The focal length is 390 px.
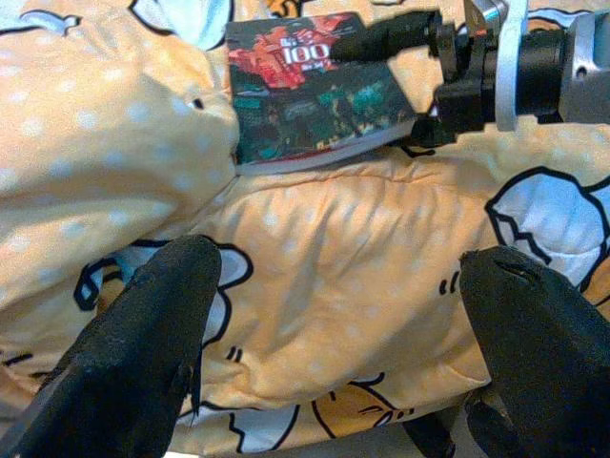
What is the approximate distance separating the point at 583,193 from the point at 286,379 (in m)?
0.302

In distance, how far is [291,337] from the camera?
0.345 meters

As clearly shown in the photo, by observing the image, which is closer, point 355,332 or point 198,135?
point 198,135

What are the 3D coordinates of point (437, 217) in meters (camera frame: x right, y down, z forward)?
(0.099, -0.010, 0.303)

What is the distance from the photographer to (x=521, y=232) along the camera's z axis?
0.316 metres

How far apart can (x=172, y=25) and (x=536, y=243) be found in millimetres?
393

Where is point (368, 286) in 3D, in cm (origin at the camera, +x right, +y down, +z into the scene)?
(4.8, 4.5, 31.5)

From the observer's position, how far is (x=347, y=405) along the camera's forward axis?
49.5 cm

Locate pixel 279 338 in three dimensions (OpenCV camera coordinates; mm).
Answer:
(-25, 95, 347)

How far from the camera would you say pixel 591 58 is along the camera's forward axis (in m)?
0.206

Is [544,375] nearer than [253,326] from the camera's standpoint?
Yes

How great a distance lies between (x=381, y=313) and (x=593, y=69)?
212 millimetres

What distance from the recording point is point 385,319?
1.059 ft

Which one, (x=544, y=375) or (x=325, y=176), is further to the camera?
(x=325, y=176)

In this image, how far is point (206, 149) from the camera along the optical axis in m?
0.249

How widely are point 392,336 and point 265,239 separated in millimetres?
135

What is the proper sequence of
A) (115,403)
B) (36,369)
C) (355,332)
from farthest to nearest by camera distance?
(355,332), (36,369), (115,403)

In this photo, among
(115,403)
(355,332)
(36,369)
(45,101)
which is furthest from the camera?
(355,332)

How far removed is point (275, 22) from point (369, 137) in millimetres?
183

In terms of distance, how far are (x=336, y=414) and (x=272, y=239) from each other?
12.41 inches

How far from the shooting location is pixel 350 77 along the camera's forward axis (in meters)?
0.363

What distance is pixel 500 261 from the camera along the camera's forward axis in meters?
0.088

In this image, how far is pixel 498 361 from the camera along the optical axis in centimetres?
8.4
